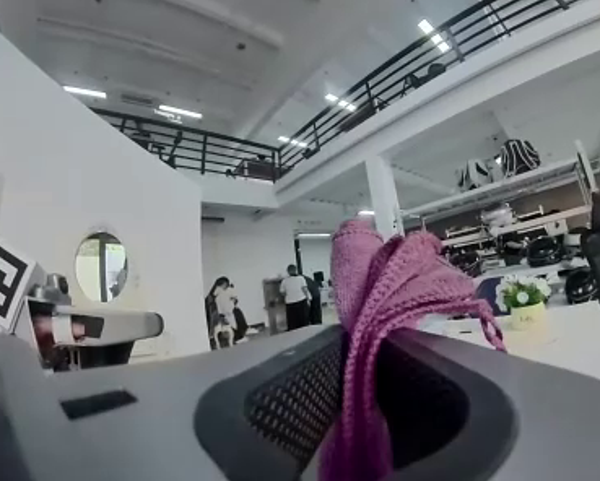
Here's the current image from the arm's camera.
### Is pixel <488, 85> further back in the scene than pixel <407, 8>? (Y/N)
N

### Of pixel <576, 111> and pixel <526, 44>, which one is farther from the camera?
Pixel <576, 111>, by depth.

### Would pixel <386, 192> be farther from the viewpoint than pixel <493, 101>? (Y/N)
Y

### If you measured straight from pixel <329, 135> to pixel <488, 85> with a ruler, what would you get in meters?
Estimated: 2.84 m.

### From the camera, how far is pixel <329, 135> in meters?
4.04 m or so.

